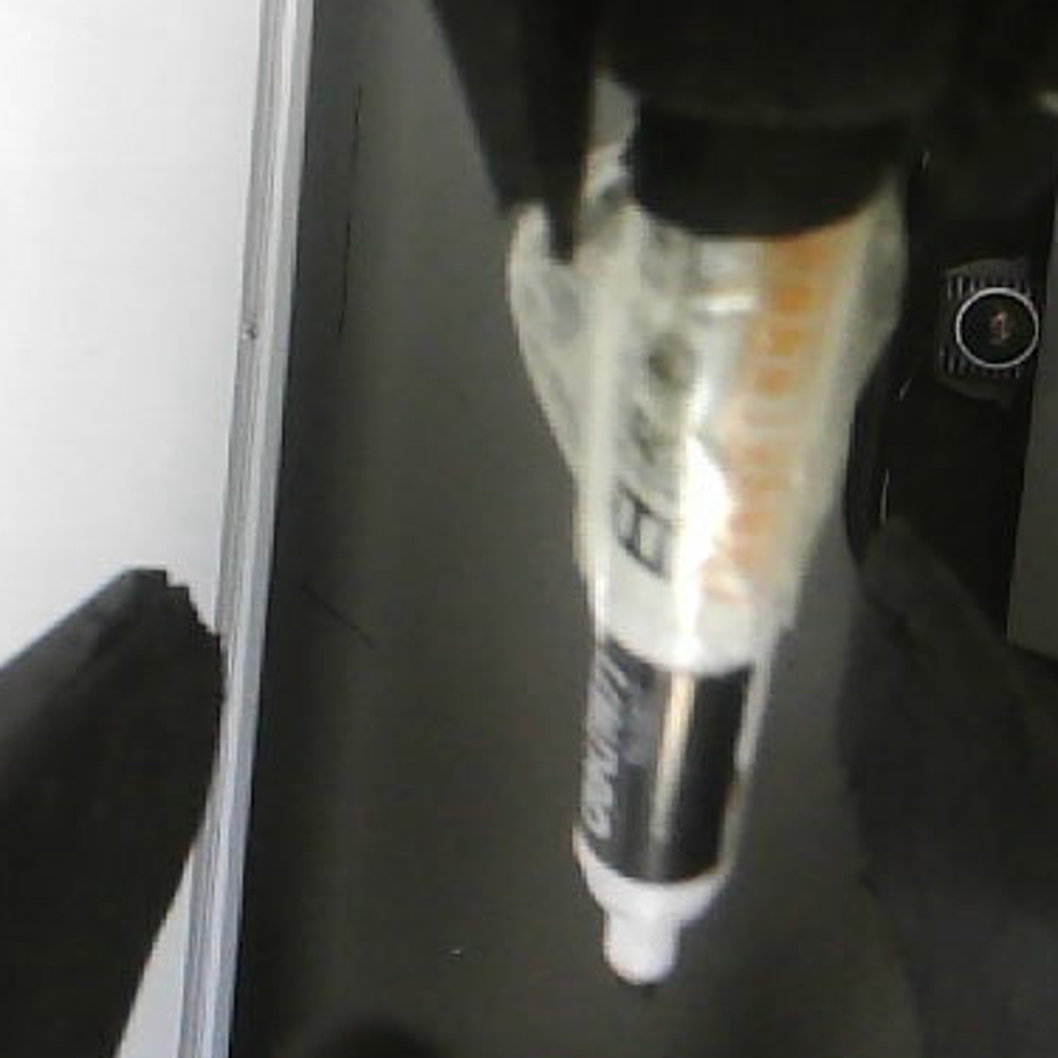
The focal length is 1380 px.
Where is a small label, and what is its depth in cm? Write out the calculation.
Position in the image: (661, 732)
Opposite edges: (586, 755), (734, 775)
Apparent size = √((734 - 586)² + (775 - 755)²) = 149 px
Actual size ≈ 1.1 cm
Depth = focal length · actual size / apparent size = 1380 · 1.1 / 149 = 10.2 cm
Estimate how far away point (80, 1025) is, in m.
0.095
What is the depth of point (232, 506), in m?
0.403
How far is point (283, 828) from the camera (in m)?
1.081
